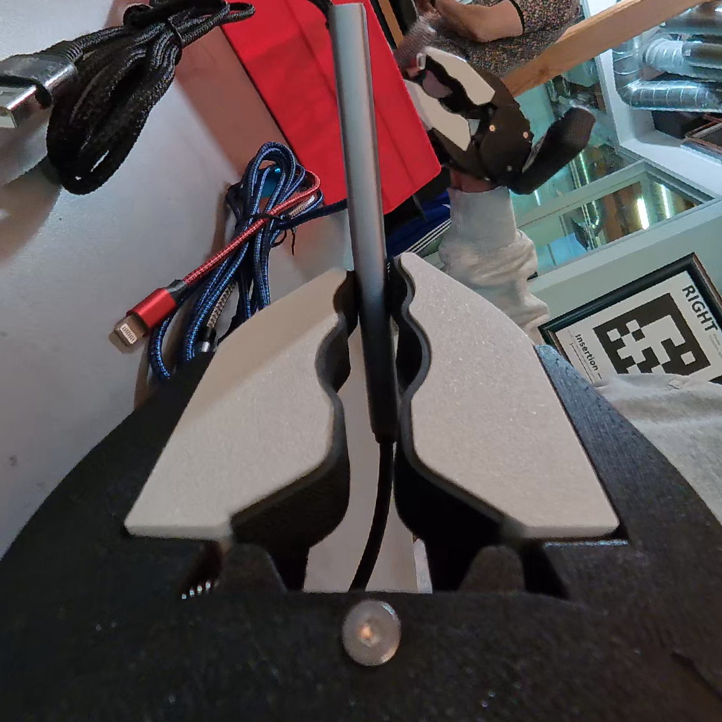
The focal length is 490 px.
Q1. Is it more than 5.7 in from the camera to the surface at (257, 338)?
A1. no

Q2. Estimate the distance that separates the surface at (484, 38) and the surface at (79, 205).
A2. about 76.3 in

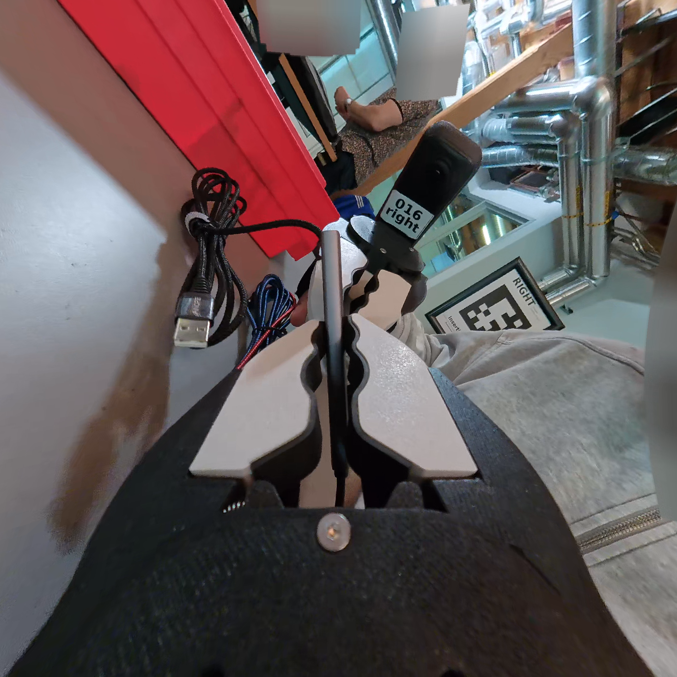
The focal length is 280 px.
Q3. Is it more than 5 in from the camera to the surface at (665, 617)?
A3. yes

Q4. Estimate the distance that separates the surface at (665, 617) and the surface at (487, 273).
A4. about 129.0 in

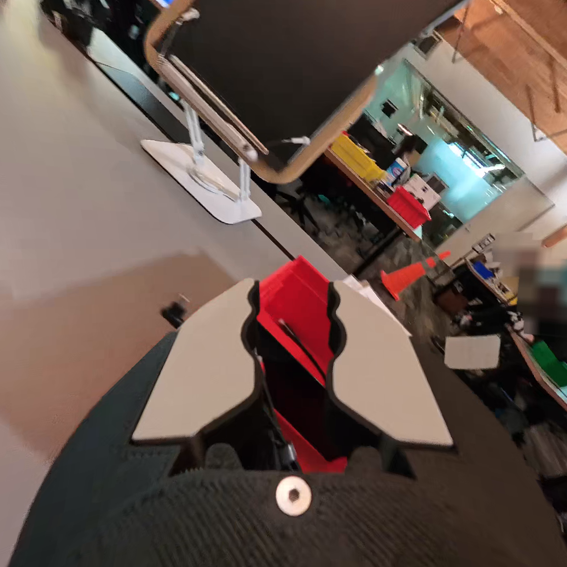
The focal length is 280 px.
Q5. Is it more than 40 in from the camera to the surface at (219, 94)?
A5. no

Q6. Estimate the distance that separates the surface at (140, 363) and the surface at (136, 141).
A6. about 23.1 in

